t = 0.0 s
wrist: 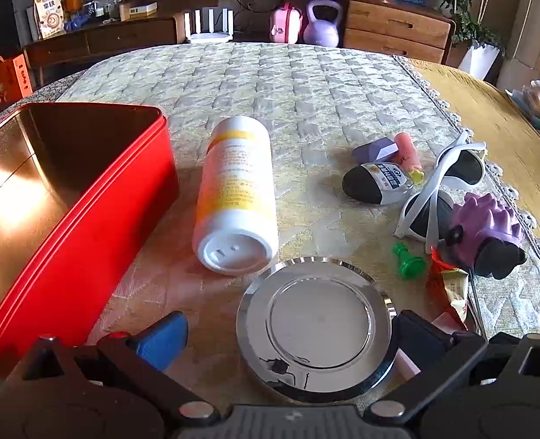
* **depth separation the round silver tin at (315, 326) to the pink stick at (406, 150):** 4.7 inches
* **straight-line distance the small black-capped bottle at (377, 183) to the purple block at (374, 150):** 1.7 inches
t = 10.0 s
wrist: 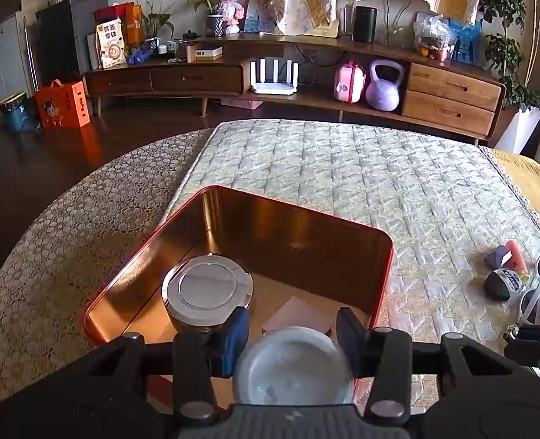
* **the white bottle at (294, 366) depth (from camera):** 3.9 inches
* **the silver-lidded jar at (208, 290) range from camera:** 9.8 inches
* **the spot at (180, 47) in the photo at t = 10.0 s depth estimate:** 63.5 inches
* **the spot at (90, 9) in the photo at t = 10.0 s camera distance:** 63.6 inches
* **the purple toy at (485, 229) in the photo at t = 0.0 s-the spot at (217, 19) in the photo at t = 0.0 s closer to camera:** the purple toy at (485, 229) in the photo at t = 0.0 s
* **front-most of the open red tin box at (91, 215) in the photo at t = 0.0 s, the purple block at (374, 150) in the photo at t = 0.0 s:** the open red tin box
